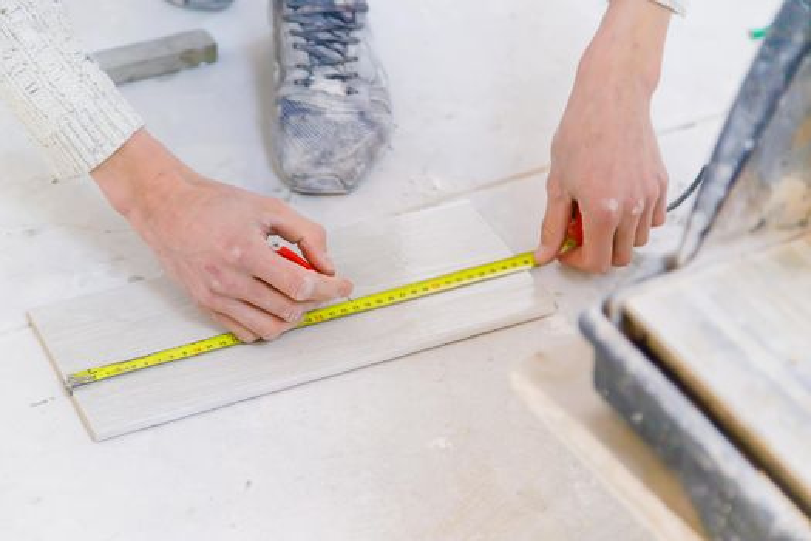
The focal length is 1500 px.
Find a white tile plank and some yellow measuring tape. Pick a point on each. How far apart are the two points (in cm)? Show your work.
White tile plank: at (295, 351), depth ≈ 95.6 cm
Yellow measuring tape: at (315, 317), depth ≈ 97.1 cm
Gap in the image plane ≈ 2.4 cm
Depth gap = 97.1 - 95.6 = 1.5 cm
Total distance = sqrt(gap in the image plane^2 + depth gap^2) = sqrt(2.4^2 + 1.5^2) = 2.8 cm
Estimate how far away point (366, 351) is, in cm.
95.8
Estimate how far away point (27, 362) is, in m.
0.96
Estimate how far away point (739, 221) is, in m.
0.64
